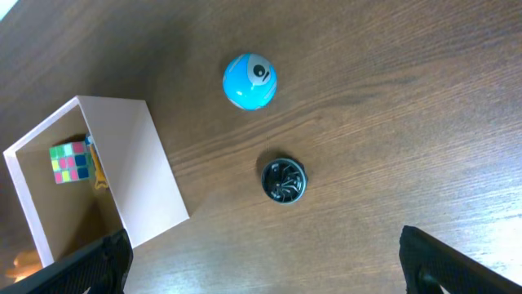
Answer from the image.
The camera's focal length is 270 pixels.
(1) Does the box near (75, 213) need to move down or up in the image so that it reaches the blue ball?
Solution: up
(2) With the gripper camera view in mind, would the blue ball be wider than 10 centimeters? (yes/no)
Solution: No.
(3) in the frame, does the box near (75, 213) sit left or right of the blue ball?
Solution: left
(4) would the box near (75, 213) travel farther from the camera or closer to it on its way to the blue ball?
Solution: closer
